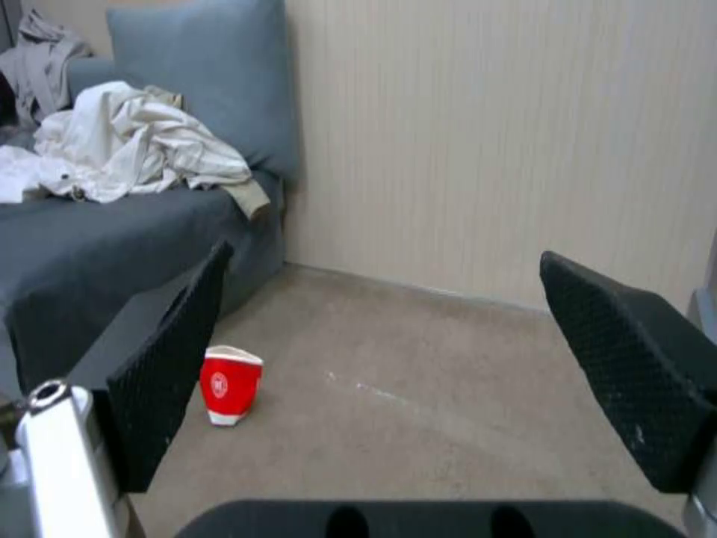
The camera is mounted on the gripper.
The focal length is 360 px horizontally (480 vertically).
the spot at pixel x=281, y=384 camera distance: 0.808 metres
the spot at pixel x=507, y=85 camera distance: 0.917 metres
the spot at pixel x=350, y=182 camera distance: 1.140 metres
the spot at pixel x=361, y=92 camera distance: 1.059 metres
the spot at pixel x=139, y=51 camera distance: 1.110 metres
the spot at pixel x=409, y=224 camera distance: 1.101 metres
